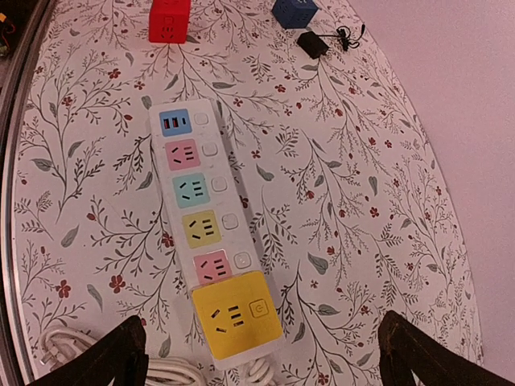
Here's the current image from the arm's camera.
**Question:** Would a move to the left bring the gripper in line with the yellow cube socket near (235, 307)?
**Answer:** yes

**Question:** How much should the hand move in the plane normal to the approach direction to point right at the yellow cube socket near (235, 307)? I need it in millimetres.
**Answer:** Move the gripper 19 millimetres left and 75 millimetres down.

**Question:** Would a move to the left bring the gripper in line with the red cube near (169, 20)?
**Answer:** yes

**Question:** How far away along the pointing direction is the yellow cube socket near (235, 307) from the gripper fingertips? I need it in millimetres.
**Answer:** Close to 79 millimetres.

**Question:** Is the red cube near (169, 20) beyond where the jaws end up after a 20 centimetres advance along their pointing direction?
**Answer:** yes

